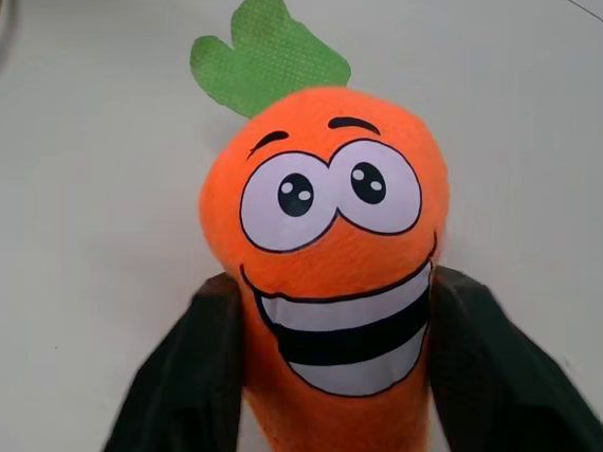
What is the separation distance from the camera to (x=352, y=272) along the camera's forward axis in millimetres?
76

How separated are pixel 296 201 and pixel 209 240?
0.024 meters

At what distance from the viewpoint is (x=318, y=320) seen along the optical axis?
7.6 cm

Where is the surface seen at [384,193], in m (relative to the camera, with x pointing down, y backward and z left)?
(-0.006, -0.082, -0.016)

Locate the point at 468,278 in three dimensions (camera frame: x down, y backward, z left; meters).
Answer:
(0.011, -0.085, -0.034)

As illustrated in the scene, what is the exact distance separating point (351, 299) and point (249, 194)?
0.029 m

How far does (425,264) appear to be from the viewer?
83 millimetres

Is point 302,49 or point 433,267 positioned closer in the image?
point 433,267

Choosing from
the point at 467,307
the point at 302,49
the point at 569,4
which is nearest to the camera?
the point at 467,307

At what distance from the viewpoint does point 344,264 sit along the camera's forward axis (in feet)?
0.251

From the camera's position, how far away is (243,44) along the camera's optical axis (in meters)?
0.128

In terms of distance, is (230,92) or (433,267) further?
(230,92)

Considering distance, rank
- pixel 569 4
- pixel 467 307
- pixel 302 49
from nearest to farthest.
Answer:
pixel 467 307, pixel 302 49, pixel 569 4

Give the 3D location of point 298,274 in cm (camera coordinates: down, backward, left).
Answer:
(0.9, -7.7, 0.1)

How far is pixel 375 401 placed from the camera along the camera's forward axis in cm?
7.8

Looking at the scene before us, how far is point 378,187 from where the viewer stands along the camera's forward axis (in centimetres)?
8.2

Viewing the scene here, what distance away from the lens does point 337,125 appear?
8.9 centimetres

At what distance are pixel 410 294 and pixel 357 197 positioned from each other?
2.1cm

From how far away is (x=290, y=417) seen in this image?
0.082 metres

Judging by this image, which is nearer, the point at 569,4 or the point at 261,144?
the point at 261,144

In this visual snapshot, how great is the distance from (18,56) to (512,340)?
20.9 centimetres

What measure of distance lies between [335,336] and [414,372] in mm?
19

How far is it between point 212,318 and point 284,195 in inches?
1.06
